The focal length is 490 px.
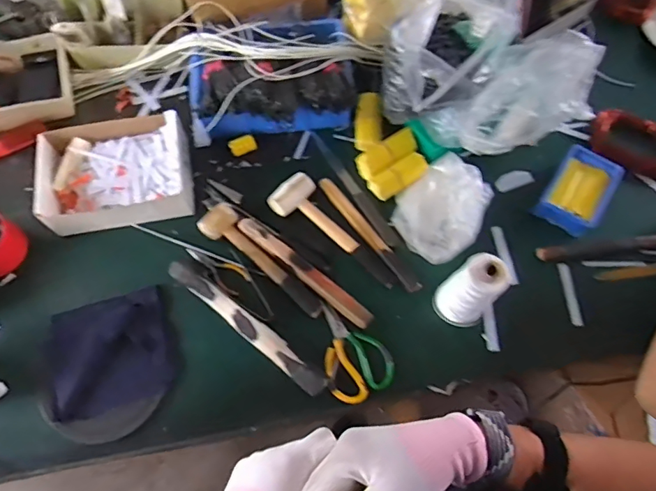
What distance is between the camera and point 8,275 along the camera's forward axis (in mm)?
834

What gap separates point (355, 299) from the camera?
32.11 inches

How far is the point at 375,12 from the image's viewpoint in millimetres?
923

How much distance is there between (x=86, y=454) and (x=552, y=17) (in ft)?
4.059

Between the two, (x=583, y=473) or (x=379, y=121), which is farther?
(x=379, y=121)

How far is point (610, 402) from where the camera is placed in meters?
1.033

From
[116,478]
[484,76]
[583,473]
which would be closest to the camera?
[583,473]

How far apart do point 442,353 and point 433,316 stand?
6.2 cm

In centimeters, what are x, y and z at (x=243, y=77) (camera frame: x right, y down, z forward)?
(-14.8, -29.7, 85.8)

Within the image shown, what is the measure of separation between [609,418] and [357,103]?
2.813 ft

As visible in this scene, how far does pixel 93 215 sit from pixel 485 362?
0.716 meters

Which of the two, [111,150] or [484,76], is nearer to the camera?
[484,76]

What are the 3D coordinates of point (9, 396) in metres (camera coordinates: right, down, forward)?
(-0.503, 0.238, 0.768)

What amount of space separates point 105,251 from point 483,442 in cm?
70.2

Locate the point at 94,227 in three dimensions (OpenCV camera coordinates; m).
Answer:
(-0.407, -0.032, 0.848)

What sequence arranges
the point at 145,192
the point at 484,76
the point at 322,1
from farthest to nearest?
the point at 322,1, the point at 145,192, the point at 484,76

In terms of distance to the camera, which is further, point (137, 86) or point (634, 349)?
point (137, 86)

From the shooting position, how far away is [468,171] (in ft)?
2.714

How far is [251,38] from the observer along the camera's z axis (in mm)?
926

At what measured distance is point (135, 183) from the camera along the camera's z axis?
870mm

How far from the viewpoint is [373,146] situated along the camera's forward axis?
3.013ft

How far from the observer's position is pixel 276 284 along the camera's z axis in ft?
2.707

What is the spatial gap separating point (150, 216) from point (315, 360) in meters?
0.385
